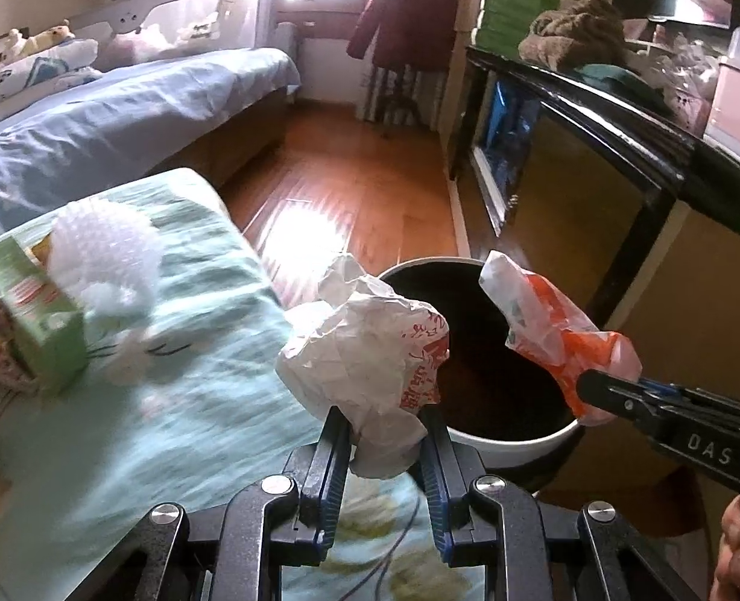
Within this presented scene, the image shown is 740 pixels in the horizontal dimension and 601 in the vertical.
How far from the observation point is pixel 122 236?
7.18 inches

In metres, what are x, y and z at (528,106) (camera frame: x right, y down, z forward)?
(0.329, -0.416, 0.662)

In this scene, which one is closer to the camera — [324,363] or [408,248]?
[324,363]

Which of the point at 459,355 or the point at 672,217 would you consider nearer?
the point at 672,217

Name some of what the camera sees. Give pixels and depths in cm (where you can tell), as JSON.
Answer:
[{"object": "trash bin", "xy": [526, 440]}, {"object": "bed", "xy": [85, 129]}, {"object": "light green floral tablecloth", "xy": [158, 408], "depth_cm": 16.1}, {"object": "dark TV cabinet", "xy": [610, 167], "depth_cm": 31.6}, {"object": "white foam net", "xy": [104, 253]}, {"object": "green carton", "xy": [31, 317]}]

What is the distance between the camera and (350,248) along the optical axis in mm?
1153

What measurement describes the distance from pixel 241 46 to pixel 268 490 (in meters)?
2.054

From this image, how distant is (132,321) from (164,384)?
0.056 meters

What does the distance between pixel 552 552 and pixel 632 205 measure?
340 mm

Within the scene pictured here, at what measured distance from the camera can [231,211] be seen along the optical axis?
4.039 feet

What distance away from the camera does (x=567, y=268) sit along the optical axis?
0.415 meters

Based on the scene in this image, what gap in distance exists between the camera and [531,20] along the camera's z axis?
1037mm

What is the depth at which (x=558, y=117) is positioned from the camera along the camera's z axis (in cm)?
43.8

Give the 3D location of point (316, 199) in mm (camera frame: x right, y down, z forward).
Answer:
(-202, -386, 1377)

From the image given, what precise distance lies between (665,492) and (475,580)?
0.793m

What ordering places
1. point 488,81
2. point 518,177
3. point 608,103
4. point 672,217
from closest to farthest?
point 672,217 → point 608,103 → point 518,177 → point 488,81

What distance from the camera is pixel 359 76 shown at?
7.317 ft

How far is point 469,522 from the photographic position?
0.068 m
